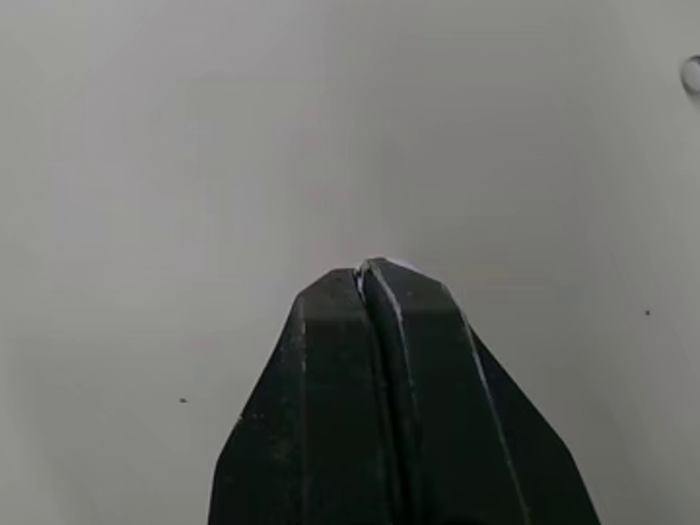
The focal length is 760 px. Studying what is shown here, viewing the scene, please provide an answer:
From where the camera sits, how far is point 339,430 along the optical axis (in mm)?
66

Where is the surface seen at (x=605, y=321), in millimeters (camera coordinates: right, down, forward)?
(38, 9, 117)

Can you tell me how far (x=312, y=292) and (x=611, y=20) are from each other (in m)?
0.065

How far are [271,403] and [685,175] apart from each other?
0.259 ft

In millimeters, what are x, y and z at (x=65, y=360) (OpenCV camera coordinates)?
(-45, 15, 118)

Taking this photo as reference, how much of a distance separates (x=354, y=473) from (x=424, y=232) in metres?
0.058

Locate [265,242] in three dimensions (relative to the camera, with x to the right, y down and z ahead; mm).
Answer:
(-13, -3, 116)

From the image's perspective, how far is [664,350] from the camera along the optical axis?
11.7 centimetres

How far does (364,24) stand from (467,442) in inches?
2.78

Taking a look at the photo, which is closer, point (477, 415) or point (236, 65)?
point (477, 415)

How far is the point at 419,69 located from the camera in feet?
0.375

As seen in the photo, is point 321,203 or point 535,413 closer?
point 535,413

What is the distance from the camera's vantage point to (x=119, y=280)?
0.382ft

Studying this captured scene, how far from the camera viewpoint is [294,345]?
75 mm

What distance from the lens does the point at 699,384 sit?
0.117 meters

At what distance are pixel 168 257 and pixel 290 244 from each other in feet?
0.063

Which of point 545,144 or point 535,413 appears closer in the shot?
point 535,413

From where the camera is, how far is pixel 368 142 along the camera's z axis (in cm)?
11.5

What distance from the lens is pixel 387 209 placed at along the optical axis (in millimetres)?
116

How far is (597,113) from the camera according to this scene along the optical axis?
116mm
